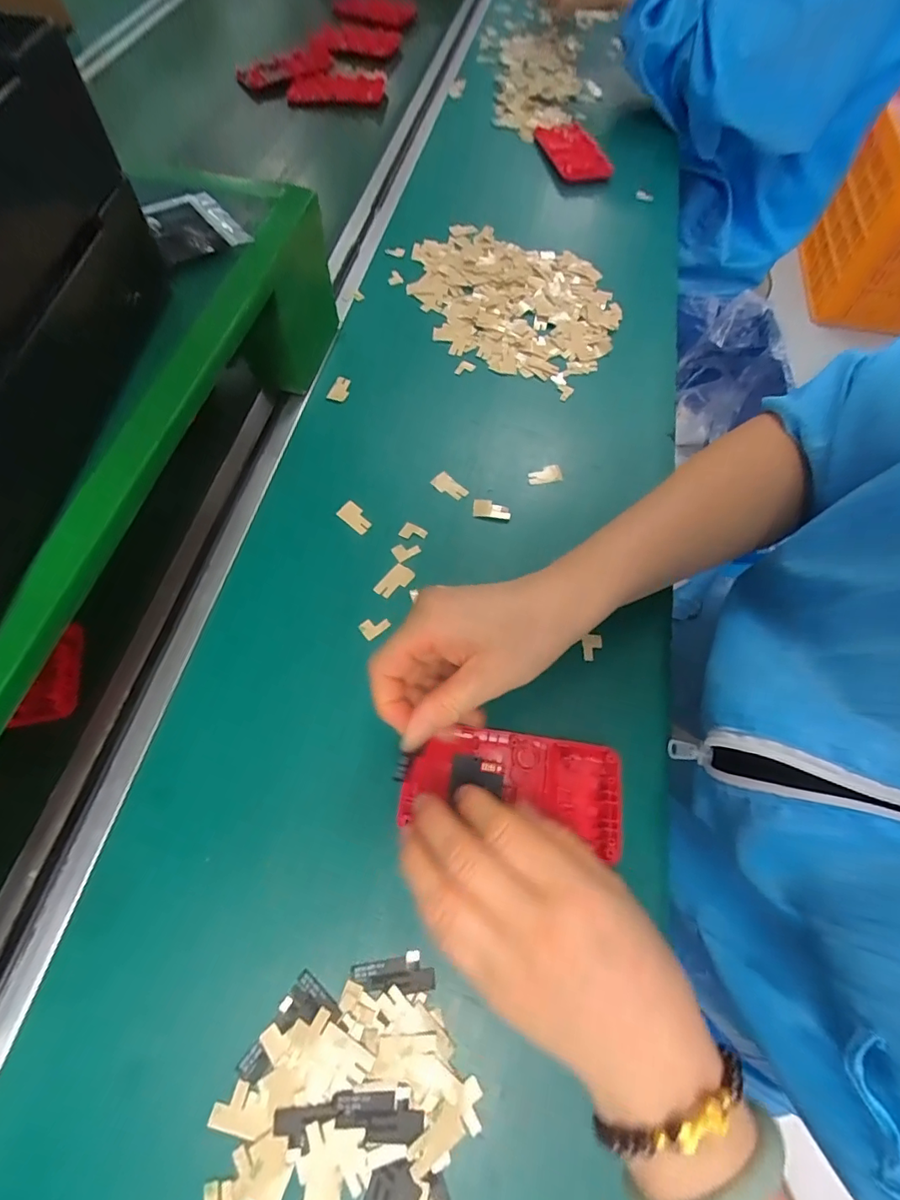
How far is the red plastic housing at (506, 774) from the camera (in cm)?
28.9
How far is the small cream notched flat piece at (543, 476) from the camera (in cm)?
40.3
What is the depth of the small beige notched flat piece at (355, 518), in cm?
37.1
